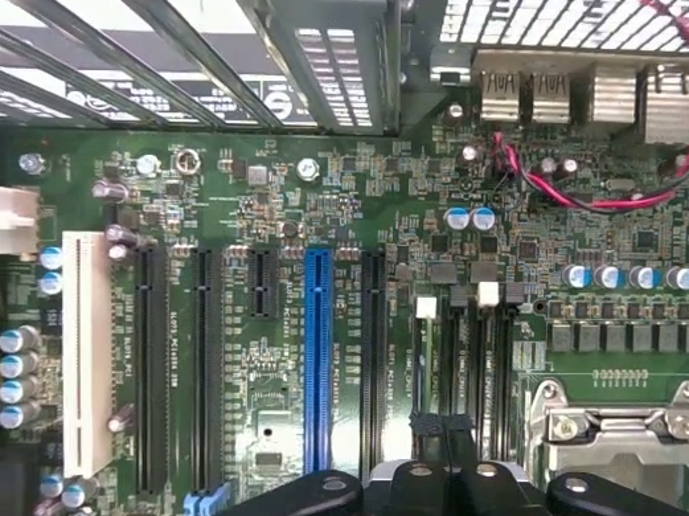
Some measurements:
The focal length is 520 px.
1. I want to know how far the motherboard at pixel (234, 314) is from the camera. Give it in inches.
7.7
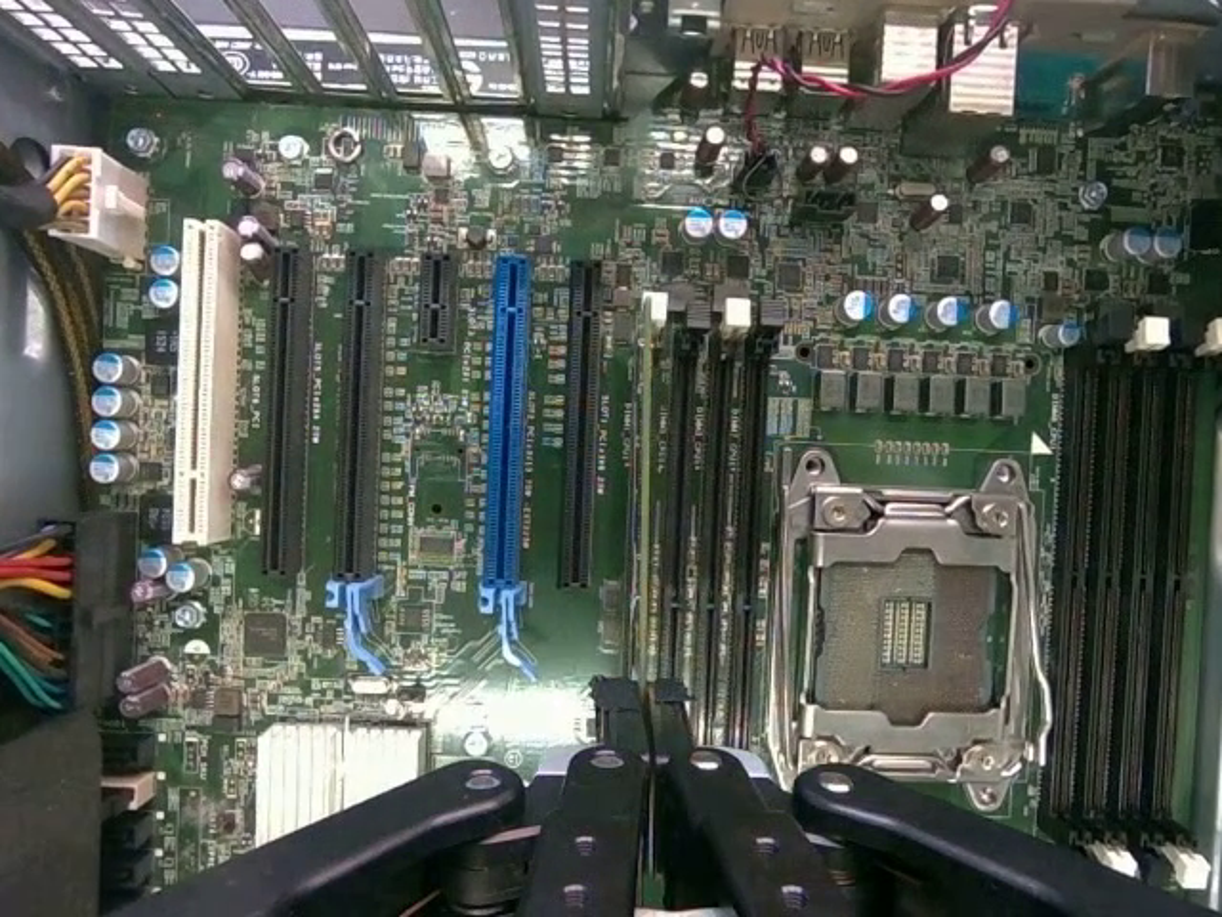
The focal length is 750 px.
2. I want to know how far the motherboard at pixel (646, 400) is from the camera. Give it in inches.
8.1
